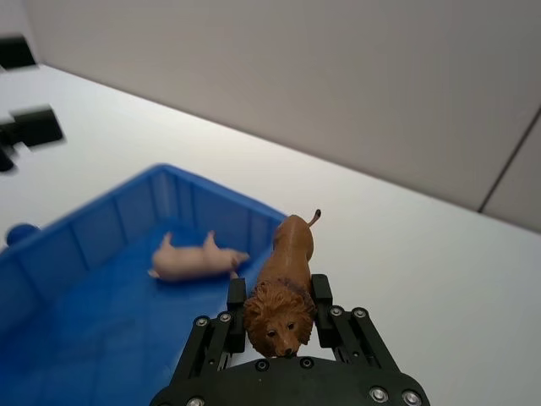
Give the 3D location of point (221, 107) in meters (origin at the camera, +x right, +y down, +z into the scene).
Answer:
(-0.087, -0.173, 0.604)

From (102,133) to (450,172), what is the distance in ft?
1.790

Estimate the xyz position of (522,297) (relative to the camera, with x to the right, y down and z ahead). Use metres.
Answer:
(0.269, 0.100, 0.350)

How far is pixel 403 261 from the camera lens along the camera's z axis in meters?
0.379

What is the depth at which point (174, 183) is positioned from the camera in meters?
0.367

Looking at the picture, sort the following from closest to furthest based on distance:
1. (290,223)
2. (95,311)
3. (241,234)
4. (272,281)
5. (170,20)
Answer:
(272,281) < (290,223) < (95,311) < (241,234) < (170,20)

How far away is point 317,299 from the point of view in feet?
0.501

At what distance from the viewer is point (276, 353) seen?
13.3 centimetres

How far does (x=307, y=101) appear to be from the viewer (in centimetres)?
51.4

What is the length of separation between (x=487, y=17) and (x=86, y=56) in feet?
2.406

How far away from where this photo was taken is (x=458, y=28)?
375 mm

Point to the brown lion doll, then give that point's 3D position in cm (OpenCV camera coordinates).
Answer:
[282,279], at (0.6, 3.5, 15.4)

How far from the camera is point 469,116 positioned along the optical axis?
41.3 centimetres

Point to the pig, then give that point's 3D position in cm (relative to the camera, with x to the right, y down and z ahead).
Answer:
(197, 261), at (-7.0, 5.7, 32.4)

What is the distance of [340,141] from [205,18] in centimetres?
29.0

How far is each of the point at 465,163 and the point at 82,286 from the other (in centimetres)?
47.9

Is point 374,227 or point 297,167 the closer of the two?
point 374,227

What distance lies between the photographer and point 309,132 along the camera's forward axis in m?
0.540

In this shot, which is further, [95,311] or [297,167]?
[297,167]
